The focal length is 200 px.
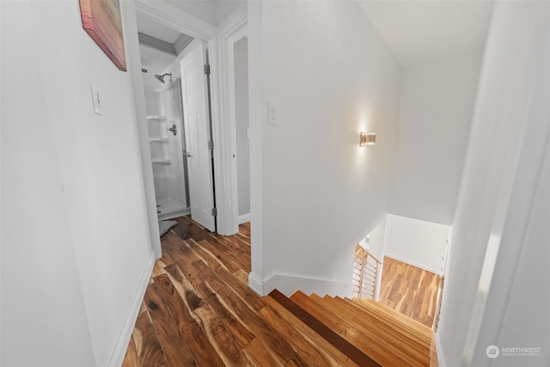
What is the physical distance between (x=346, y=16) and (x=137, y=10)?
177 cm

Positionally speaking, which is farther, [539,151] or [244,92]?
[244,92]

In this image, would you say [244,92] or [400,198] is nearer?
[244,92]

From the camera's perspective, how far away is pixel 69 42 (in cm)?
75

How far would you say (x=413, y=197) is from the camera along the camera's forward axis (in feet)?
11.6

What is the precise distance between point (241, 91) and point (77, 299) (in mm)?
2467

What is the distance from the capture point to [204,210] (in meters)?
2.53

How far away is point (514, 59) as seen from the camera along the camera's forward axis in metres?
0.72

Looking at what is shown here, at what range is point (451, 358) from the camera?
0.94 meters

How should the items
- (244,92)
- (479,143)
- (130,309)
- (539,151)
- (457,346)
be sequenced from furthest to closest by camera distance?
(244,92), (479,143), (130,309), (457,346), (539,151)

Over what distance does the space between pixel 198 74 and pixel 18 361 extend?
2430mm

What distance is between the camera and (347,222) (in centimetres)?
247

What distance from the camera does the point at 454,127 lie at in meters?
3.02

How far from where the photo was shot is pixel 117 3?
1228mm

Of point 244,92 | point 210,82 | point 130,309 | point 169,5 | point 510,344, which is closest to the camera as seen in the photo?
point 510,344

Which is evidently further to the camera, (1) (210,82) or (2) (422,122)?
(2) (422,122)

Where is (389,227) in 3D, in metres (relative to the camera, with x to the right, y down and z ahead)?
(3.22, 1.23, 5.52)

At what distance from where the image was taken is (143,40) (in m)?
2.72

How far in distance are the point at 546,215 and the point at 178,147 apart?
3.79 meters

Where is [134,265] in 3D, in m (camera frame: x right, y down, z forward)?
(-0.91, 0.53, 1.27)

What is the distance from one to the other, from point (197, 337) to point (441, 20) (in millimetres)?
3557

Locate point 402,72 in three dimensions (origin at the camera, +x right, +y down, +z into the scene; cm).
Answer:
(217, -188, 334)

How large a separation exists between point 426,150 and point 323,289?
2878 mm
